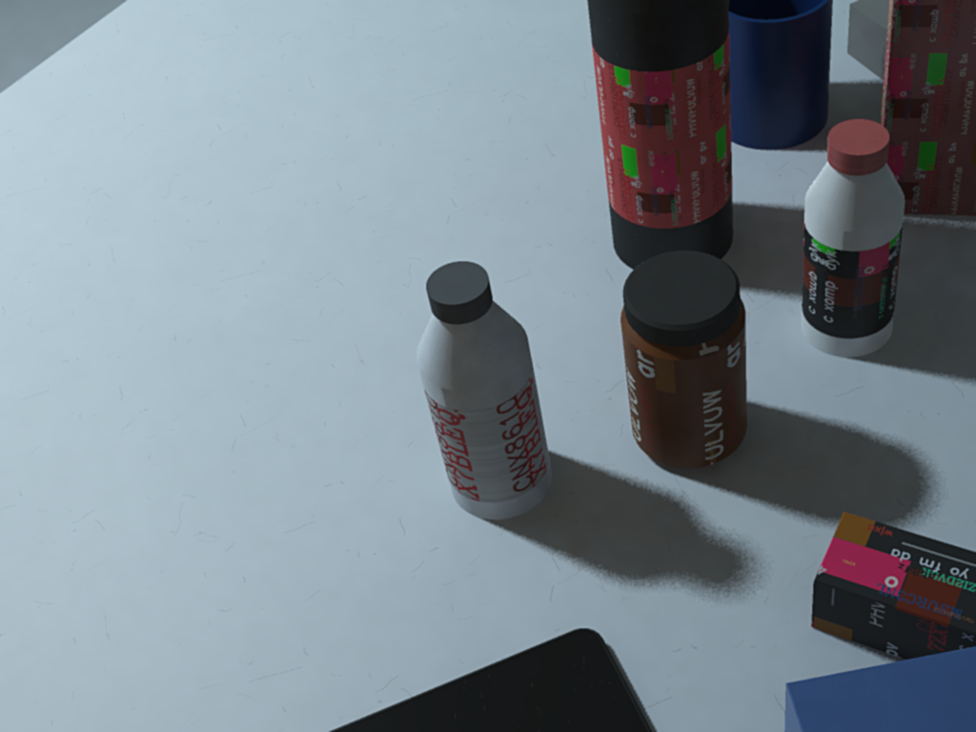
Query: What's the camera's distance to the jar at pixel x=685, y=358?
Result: 25.3 inches, roughly.
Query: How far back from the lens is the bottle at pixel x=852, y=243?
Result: About 27.1 inches.
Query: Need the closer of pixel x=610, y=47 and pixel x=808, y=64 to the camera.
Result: Going with pixel x=610, y=47.
